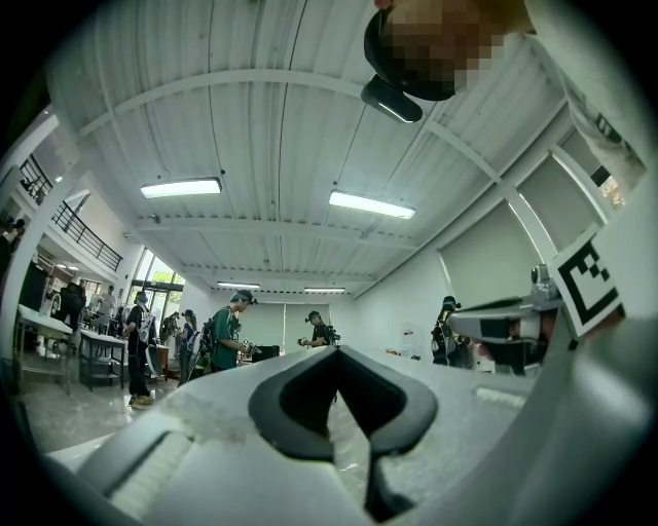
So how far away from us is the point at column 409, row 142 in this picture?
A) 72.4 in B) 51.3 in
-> B
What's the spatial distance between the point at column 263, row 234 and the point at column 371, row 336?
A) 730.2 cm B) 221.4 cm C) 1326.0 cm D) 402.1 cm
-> D
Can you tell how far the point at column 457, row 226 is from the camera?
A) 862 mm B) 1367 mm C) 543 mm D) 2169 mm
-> D
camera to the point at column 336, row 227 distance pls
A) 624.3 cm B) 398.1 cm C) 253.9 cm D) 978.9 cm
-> C
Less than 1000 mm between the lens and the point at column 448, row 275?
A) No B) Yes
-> A
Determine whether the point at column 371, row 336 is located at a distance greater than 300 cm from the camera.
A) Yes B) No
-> A
